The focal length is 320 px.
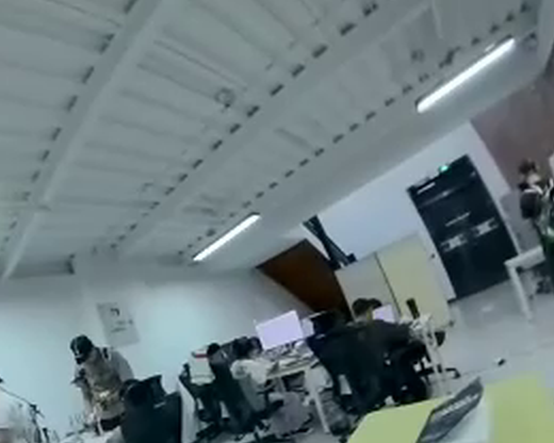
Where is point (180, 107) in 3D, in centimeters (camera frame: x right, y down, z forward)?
(-68.9, -91.1, 249.8)

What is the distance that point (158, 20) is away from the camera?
5.041 feet

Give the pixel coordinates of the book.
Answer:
(448, 412)

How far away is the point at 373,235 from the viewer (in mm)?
7914

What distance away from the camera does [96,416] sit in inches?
82.63

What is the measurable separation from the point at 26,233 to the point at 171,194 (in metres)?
1.61

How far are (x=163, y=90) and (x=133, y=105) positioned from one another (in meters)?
0.24

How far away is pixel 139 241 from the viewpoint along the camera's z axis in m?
3.77

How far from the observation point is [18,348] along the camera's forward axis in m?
2.42

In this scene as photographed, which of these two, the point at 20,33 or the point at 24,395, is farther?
the point at 24,395

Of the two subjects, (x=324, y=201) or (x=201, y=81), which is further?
(x=324, y=201)

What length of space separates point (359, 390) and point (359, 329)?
1.520 ft

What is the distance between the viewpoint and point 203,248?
4599 mm

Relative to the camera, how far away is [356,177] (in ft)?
15.99

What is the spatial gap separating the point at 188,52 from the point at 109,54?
1.874 feet

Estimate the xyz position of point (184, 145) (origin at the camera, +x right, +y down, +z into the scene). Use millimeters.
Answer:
(-795, -711, 2946)

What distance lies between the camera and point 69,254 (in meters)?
3.48

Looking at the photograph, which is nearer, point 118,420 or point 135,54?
point 135,54
